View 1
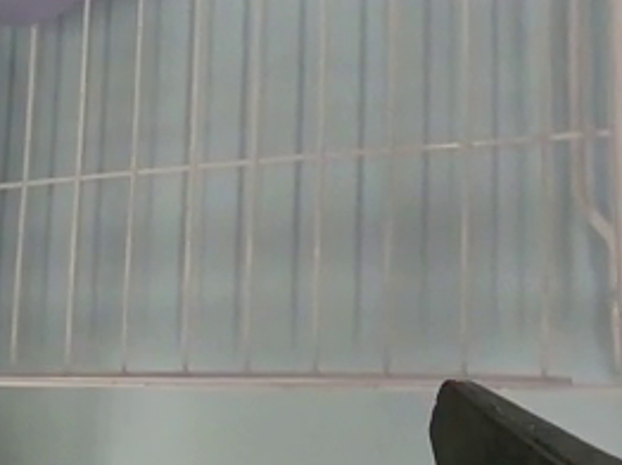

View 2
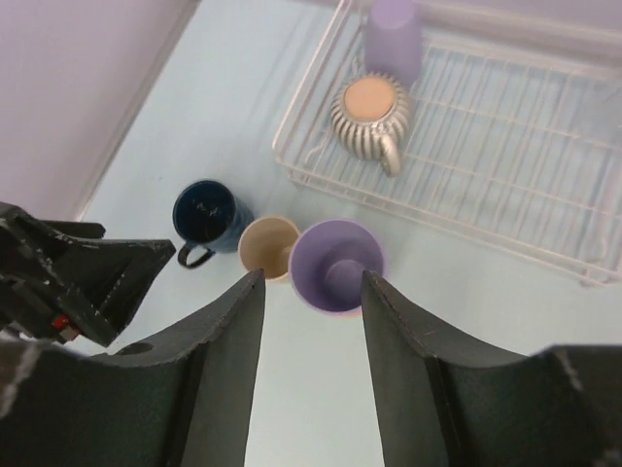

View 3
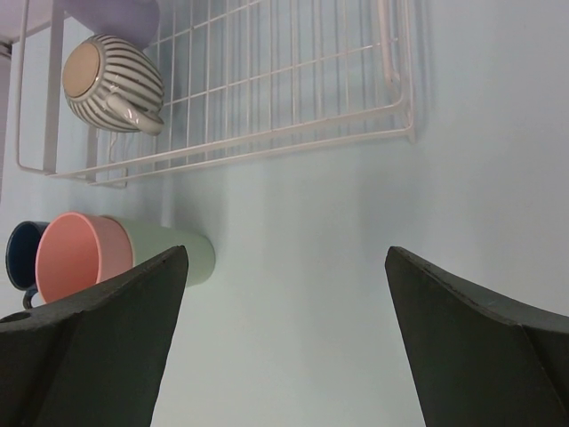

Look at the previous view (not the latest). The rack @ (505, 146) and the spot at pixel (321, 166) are 10.0 inches apart.
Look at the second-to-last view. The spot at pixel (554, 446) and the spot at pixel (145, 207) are 25.5 inches apart.
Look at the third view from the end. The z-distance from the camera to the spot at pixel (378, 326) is 14.7 inches.
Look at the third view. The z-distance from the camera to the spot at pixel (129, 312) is 3.8 inches.
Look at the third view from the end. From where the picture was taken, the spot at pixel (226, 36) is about 16.4 inches away.
